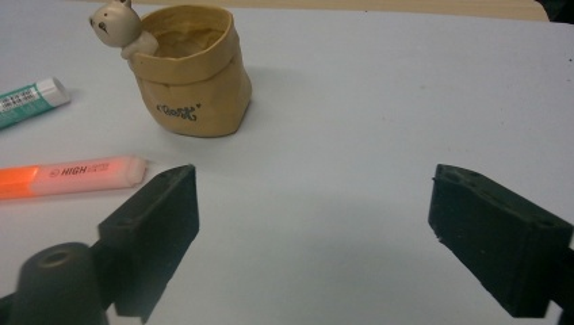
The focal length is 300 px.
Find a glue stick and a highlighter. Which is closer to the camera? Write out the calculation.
Glue stick: pixel (38, 98), depth ≈ 26.6 cm
Highlighter: pixel (108, 172), depth ≈ 20.7 cm
Comparison: 20.7 < 26.6
Answer: highlighter
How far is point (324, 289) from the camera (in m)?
0.161
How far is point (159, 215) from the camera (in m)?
0.073
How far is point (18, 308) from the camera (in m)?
0.047
